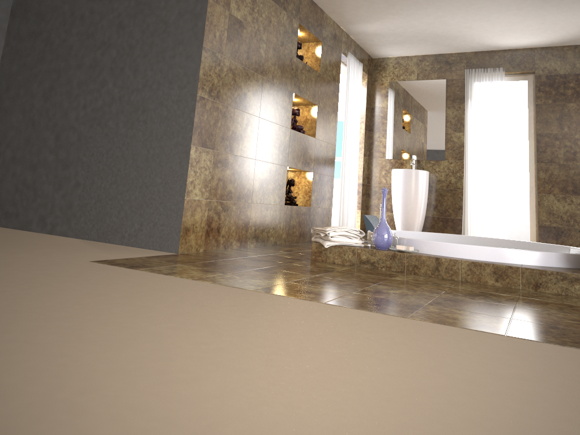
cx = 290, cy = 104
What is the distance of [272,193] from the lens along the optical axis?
14.2ft

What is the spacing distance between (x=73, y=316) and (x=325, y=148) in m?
4.07

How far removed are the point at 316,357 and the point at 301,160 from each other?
360cm

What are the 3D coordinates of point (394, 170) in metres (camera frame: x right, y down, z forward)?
(1.31, 0.82, 6.14)

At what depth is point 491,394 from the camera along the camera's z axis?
1.09 meters

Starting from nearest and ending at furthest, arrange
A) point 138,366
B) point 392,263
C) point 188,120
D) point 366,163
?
point 138,366 < point 392,263 < point 188,120 < point 366,163

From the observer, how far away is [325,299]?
204cm

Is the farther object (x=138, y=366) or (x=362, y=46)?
(x=362, y=46)

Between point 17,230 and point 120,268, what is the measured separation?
1971 millimetres

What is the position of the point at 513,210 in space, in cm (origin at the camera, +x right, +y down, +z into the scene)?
(369, 174, 809)

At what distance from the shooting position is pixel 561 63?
5886 millimetres

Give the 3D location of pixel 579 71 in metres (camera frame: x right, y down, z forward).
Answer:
(3.42, -0.39, 5.78)

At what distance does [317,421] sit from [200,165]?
2.63 metres

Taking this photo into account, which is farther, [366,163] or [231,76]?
[366,163]

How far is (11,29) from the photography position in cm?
457

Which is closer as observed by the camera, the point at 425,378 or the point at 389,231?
the point at 425,378

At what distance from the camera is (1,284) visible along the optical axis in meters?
1.84

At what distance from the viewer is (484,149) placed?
6066 millimetres

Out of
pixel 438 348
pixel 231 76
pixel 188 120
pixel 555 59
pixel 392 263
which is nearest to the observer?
pixel 438 348

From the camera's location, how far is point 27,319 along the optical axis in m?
1.40

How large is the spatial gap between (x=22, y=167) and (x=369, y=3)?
11.9ft

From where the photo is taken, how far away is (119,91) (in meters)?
3.76

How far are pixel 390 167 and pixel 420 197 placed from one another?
2.36 feet
